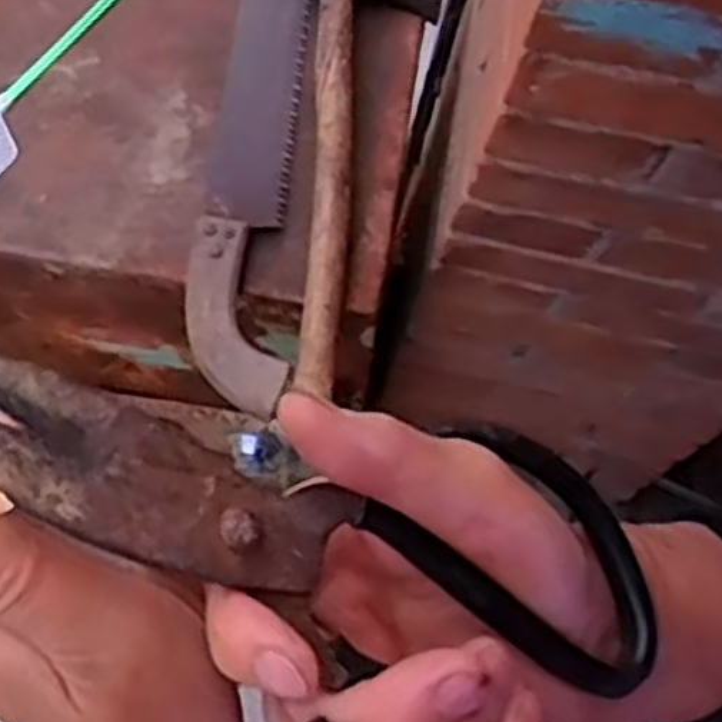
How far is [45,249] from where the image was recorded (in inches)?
31.40

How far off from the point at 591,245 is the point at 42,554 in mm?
679

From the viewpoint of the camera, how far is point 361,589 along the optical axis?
0.262 m

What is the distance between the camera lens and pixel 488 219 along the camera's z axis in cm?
81.8

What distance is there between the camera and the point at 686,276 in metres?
0.857

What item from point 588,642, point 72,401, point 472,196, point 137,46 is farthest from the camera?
point 137,46

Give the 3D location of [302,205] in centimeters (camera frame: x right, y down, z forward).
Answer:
(-4.9, -12.8, 80.8)

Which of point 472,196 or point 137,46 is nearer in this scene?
point 472,196

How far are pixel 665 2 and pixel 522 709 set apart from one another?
457 millimetres

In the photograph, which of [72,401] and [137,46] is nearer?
[72,401]

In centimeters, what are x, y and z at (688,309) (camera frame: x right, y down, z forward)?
(28.5, -5.0, 92.0)

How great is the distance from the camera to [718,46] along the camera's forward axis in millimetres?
602

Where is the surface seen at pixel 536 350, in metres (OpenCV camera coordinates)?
(0.176, -0.014, 1.054)

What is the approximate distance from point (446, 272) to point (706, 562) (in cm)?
63.3

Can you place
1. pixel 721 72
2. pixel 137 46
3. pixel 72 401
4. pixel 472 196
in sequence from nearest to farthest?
1. pixel 72 401
2. pixel 721 72
3. pixel 472 196
4. pixel 137 46

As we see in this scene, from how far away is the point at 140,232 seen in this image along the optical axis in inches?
31.94

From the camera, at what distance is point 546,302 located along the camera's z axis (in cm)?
95.1

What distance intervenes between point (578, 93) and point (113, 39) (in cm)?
47.2

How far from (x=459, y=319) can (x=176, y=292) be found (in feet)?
1.077

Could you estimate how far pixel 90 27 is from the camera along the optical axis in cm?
89.2

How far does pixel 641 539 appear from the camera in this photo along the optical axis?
31.0 cm

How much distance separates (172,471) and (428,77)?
3.480ft

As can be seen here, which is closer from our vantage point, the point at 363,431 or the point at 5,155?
the point at 363,431
